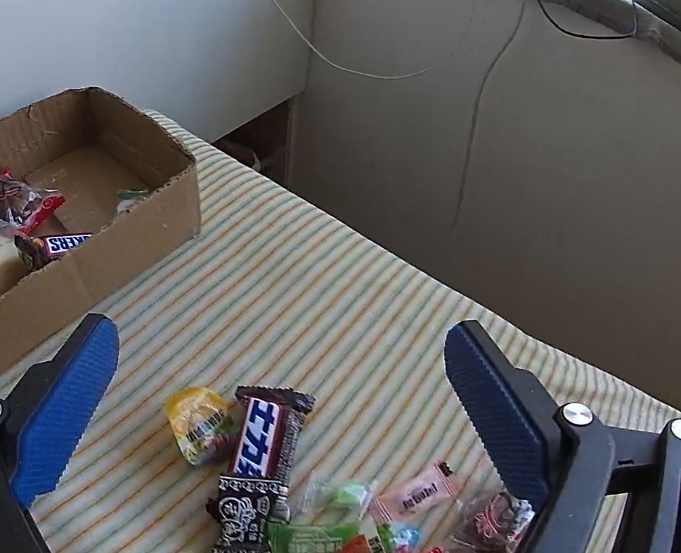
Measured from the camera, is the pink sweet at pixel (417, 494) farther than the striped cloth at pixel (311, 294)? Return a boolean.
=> False
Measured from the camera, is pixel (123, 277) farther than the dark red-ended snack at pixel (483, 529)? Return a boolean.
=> True
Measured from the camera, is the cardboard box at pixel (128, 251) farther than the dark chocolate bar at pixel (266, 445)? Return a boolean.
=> True
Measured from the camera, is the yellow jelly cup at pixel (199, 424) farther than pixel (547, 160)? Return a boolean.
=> False
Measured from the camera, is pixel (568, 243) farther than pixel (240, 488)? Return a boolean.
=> True
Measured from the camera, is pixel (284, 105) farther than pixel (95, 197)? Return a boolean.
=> True
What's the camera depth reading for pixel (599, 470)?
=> 60 mm
